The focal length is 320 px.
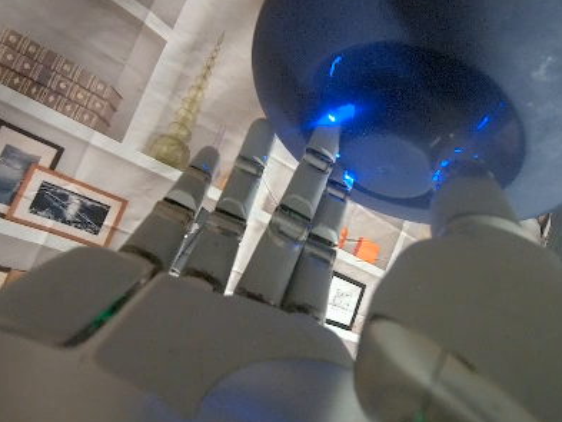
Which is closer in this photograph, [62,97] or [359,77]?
[359,77]

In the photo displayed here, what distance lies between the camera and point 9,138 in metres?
0.384

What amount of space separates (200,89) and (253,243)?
0.243 meters

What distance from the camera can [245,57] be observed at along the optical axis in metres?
0.512

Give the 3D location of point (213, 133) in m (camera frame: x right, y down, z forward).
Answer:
(-0.105, -0.111, 0.501)

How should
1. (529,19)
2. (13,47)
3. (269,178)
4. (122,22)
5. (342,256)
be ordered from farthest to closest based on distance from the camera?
(342,256) → (269,178) → (122,22) → (13,47) → (529,19)

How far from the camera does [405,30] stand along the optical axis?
0.101 m

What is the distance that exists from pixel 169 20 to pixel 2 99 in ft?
0.743

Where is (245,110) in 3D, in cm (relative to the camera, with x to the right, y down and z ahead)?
(-5.8, -14.9, 52.0)

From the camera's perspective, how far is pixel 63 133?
410 millimetres

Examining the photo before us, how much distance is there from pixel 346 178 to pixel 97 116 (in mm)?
405

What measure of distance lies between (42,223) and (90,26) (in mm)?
242

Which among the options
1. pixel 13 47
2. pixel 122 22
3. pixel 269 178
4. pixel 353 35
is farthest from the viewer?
pixel 269 178

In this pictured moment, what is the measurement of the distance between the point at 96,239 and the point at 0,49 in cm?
23.3

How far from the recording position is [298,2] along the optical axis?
110 millimetres

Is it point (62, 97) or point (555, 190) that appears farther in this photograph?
point (62, 97)

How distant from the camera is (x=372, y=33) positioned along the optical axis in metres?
0.106

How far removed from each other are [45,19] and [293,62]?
42.4 cm

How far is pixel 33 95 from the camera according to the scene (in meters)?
0.390

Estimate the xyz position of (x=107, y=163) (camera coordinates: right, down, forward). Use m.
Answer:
(-0.239, -0.060, 0.440)

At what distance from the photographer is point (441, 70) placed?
10.5 cm

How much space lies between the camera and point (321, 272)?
0.403 ft
